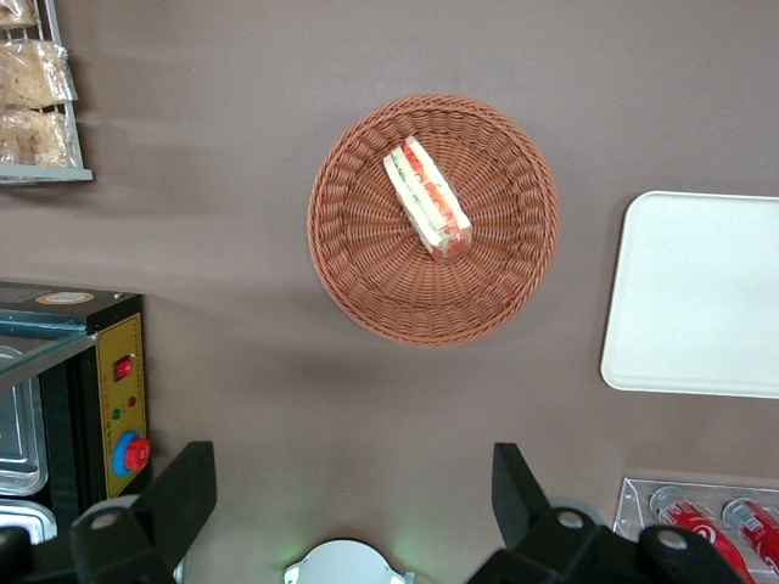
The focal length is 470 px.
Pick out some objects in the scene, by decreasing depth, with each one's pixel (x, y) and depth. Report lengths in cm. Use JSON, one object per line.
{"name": "white rectangular tray", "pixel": [695, 305], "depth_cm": 62.0}
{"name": "round wicker basket", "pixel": [366, 254], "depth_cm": 60.7}
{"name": "plastic-wrapped bread", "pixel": [44, 139], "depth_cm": 55.3}
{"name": "gray wire rack", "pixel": [46, 28], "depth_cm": 54.8}
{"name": "plastic-wrapped bread", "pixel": [33, 73], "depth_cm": 53.9}
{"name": "plastic-wrapped bread", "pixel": [427, 197], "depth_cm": 50.2}

